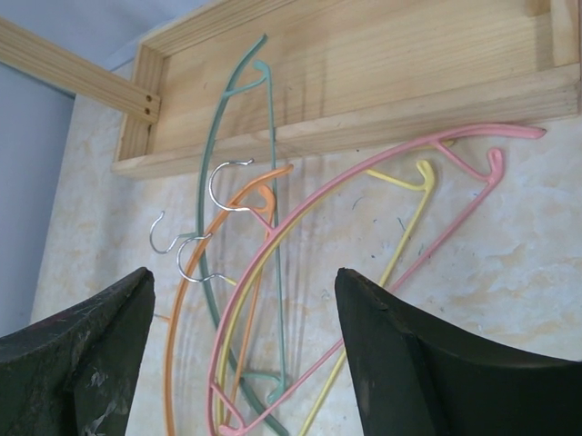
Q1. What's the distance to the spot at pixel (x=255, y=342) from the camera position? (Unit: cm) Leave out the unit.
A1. 43.3

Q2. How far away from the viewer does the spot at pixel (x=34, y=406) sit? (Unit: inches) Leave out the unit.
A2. 2.4

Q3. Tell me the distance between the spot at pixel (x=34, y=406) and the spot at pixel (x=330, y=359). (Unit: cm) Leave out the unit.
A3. 34.7

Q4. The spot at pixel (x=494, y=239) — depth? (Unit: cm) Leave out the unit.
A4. 33.1

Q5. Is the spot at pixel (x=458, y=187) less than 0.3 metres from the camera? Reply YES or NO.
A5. NO

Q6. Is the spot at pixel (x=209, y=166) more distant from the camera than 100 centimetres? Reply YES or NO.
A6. NO

